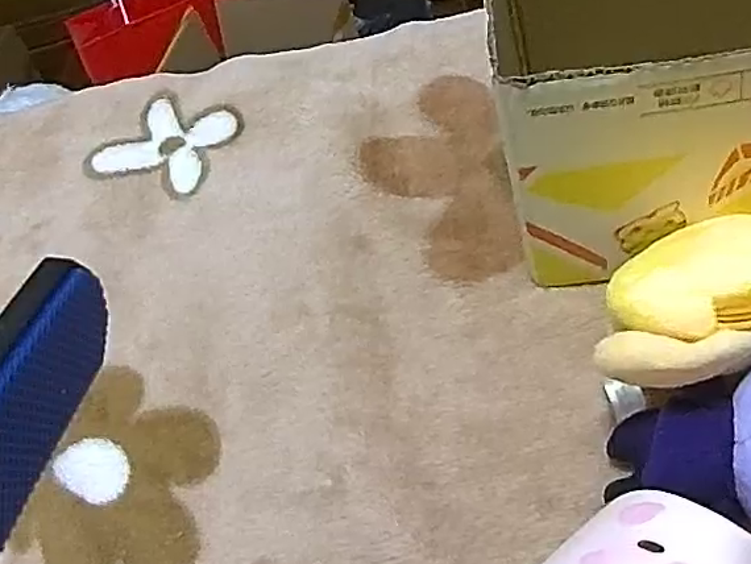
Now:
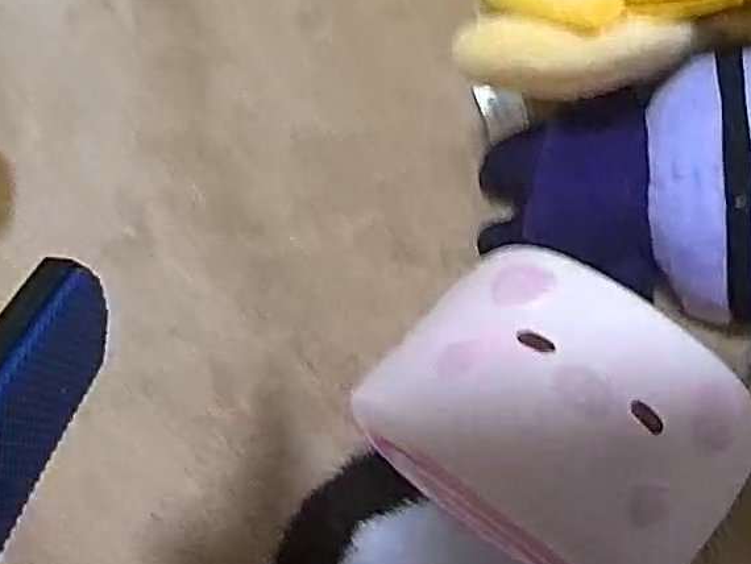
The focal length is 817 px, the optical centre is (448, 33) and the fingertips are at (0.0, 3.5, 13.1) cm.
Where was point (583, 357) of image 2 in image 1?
[683, 556]
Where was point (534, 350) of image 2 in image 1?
[648, 552]
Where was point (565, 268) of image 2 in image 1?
[672, 500]
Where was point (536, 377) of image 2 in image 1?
out of view
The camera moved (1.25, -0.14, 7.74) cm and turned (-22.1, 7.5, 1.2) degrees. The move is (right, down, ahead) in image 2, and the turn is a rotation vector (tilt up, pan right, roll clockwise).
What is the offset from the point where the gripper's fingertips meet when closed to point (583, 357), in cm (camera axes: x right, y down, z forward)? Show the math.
Same point in image 1: (683, 556)
Lens distortion: too large to triangulate
Estimated depth ≈ 14.1 cm
Right of the camera ≈ 2.5 cm
Down from the camera ≈ 6.0 cm
Offset = (right, down, depth) - fingertips = (2.5, 6.0, 14.1) - (0.0, 3.5, 13.1) = (2.5, 2.5, 1.0) cm
Would the fingertips close on that exact spot? no
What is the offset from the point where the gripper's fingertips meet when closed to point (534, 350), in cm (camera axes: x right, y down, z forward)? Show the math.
Same point in image 1: (648, 552)
Lens distortion: too large to triangulate
Estimated depth ≈ 14.2 cm
Right of the camera ≈ 1.6 cm
Down from the camera ≈ 5.9 cm
Offset = (right, down, depth) - fingertips = (1.6, 5.9, 14.2) - (0.0, 3.5, 13.1) = (1.6, 2.4, 1.1) cm
Would the fingertips close on that exact spot? no
